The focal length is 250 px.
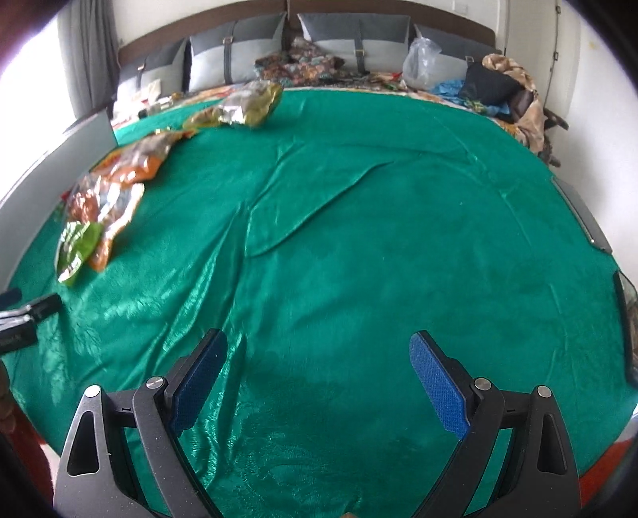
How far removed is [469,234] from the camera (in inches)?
6.48

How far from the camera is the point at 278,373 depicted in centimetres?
10.9

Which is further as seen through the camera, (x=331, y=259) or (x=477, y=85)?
(x=477, y=85)

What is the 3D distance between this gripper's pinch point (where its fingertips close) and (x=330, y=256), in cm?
4.8

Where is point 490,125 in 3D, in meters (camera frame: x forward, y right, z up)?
(0.394, 0.409, 0.321)

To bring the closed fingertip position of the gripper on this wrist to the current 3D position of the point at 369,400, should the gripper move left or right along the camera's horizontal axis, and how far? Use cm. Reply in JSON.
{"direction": "right", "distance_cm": 2.4}

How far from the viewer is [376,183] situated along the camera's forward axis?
0.20m

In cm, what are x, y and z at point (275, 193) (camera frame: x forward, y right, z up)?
(19.7, -3.3, 5.8)

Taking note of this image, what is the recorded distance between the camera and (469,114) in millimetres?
430

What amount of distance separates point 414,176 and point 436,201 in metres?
0.04

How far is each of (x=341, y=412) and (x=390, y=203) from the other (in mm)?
155

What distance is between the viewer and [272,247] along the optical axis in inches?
6.28

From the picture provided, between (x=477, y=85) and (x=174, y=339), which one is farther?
(x=477, y=85)

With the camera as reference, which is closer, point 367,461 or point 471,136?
point 367,461

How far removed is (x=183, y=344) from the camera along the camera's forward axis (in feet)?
0.38

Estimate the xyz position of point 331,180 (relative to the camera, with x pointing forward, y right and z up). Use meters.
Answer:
(0.207, 0.015, 0.073)

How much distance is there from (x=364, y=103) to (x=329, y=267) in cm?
39.2

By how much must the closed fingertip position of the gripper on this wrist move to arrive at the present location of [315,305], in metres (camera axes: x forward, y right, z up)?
(0.003, -0.001, 0.013)

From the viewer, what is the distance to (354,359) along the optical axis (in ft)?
0.37

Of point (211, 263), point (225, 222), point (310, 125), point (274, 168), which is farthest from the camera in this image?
point (310, 125)

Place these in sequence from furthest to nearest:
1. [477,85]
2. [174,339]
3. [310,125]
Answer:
[477,85]
[310,125]
[174,339]

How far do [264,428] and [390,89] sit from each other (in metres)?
1.11

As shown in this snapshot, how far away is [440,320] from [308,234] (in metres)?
0.10

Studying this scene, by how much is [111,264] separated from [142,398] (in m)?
0.16

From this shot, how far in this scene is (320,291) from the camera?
0.14m

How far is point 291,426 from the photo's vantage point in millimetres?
92

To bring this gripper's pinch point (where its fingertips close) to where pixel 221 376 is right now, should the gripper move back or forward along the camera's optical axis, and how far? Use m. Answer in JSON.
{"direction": "back", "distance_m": 0.023}
